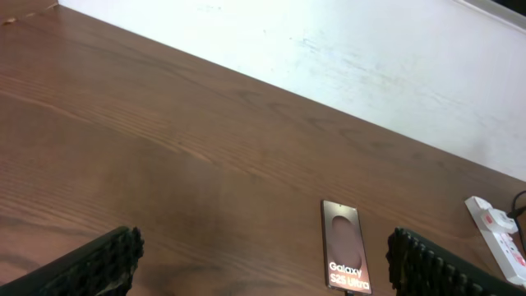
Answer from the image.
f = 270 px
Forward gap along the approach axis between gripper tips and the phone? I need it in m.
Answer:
I'd say 0.263 m.
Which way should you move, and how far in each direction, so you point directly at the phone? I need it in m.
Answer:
Move 0.135 m right and 0.286 m down.
